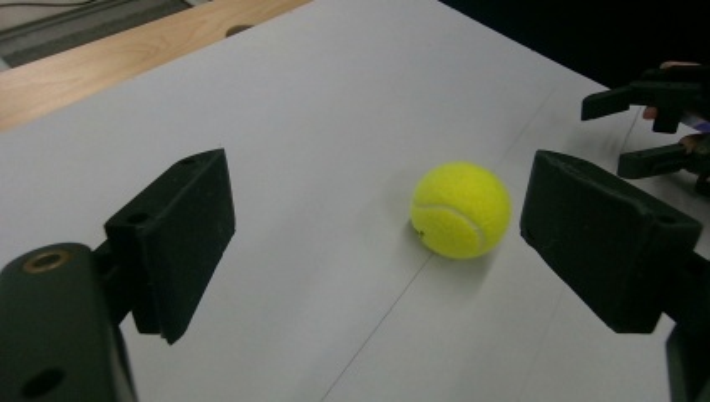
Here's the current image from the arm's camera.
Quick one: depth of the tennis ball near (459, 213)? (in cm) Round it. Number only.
23
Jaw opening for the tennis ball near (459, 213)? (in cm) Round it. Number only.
6
